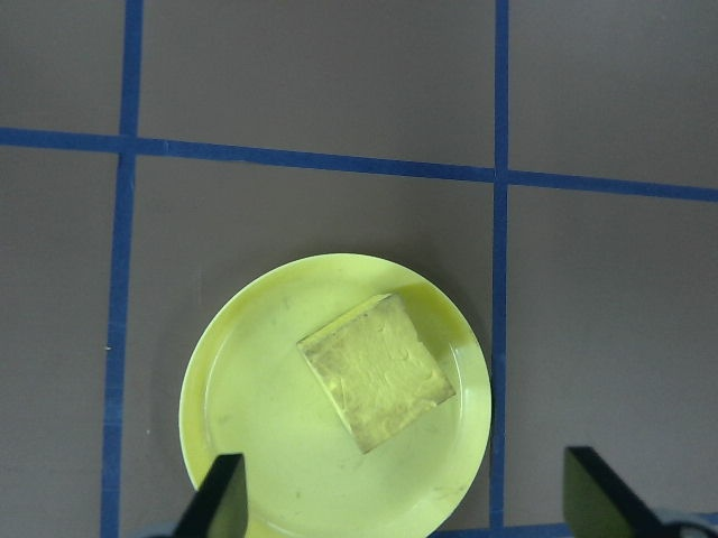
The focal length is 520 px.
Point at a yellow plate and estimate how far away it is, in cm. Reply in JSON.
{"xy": [252, 400], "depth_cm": 30.7}
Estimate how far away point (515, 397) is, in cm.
34.5
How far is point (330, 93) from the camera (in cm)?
32.6
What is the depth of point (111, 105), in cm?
29.9
